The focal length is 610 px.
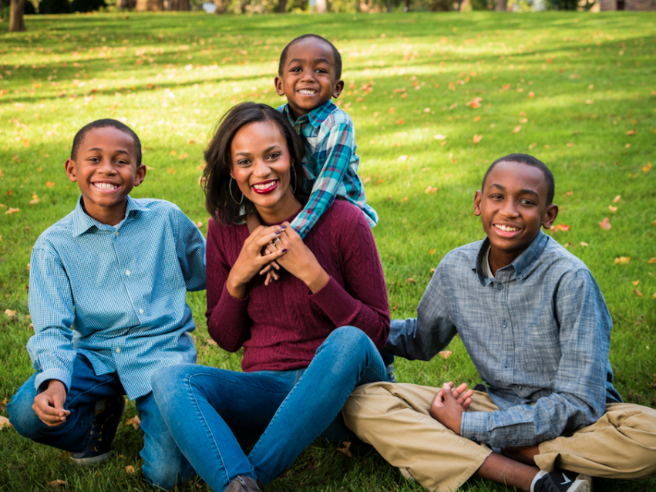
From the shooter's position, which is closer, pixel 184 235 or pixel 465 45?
pixel 184 235

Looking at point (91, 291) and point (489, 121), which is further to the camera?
point (489, 121)

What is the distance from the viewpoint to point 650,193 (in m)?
6.25

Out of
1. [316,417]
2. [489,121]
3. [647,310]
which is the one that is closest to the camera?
[316,417]

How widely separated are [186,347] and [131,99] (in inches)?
359

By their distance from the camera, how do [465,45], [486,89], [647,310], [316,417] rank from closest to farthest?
1. [316,417]
2. [647,310]
3. [486,89]
4. [465,45]

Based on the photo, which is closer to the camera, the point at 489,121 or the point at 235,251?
the point at 235,251

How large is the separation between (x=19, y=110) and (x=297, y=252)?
9.12m

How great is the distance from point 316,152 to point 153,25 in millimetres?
22435

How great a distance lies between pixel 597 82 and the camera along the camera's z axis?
11496 mm

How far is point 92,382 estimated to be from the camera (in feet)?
9.22

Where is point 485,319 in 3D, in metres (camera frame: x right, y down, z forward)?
(0.71, 0.33, 2.78)

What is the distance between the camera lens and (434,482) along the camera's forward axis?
102 inches

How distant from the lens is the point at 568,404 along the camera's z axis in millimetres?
2465

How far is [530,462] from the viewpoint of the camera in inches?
102

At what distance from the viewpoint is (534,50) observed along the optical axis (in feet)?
52.0

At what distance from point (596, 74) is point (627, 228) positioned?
26.7ft

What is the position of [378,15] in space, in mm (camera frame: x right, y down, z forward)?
(2069, -9501, 25361)

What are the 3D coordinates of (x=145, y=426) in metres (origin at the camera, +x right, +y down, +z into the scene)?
(-0.83, 0.82, 2.80)

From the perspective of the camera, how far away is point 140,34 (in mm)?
21121

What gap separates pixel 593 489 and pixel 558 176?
15.8ft

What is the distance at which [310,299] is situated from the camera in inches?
109

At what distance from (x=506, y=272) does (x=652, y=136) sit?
21.6 feet
